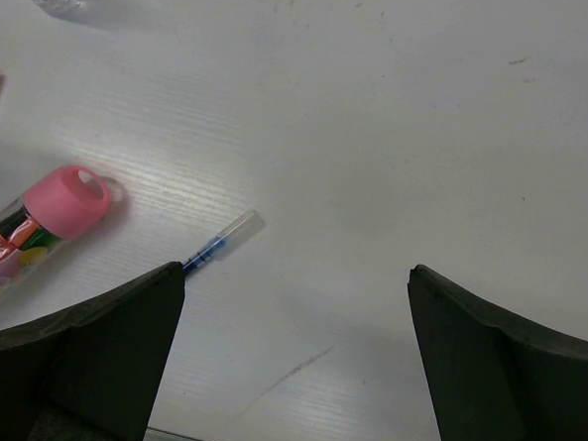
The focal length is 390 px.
Q: From the camera, how far is the blue pen at 217,243 (mm)?
A: around 283 millimetres
Q: Could you estimate how far the pink tube at 44,220 is from the camera (mm)?
A: around 250 millimetres
Q: Is the spot at pixel 22,247 less than 100 millimetres from the camera? True or false?
A: false
